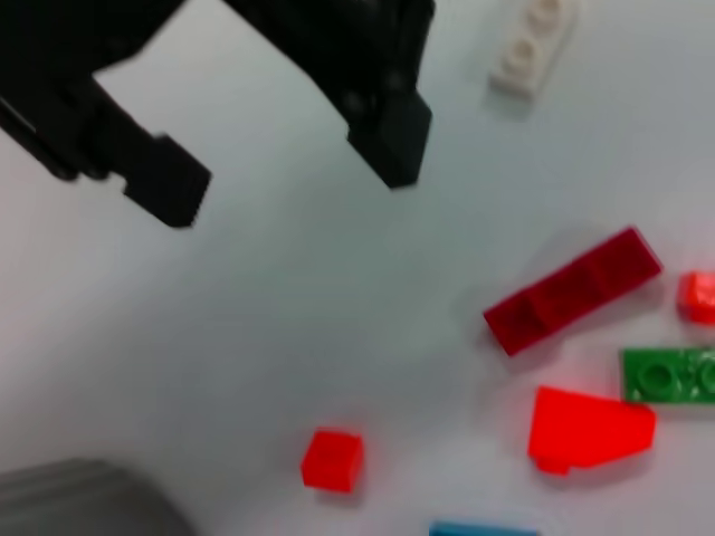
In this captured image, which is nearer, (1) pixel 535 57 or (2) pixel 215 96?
(1) pixel 535 57

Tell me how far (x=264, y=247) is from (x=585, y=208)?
10.7 centimetres

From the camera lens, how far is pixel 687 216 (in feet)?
0.661

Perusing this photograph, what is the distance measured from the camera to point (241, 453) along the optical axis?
0.770 feet

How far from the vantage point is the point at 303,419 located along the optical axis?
0.230 m

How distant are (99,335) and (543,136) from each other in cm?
17.1

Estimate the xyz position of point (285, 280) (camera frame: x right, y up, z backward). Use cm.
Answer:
(-2.2, -0.3, -23.5)

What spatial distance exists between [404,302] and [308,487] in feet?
0.217

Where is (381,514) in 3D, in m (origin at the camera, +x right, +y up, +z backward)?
(0.010, -0.078, -0.220)

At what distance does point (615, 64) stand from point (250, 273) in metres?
0.135

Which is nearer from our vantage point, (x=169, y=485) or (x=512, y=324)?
(x=512, y=324)

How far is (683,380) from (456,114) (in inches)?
4.13

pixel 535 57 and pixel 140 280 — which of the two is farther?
pixel 140 280

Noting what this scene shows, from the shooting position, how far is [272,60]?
243mm

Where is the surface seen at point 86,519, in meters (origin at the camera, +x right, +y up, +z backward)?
(-0.075, -0.070, -0.195)

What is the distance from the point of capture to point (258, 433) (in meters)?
0.234

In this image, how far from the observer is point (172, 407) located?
9.59 inches

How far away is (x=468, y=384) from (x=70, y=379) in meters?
0.147

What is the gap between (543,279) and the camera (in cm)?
20.4

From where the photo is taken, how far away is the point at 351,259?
229 mm

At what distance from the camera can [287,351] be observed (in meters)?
0.233
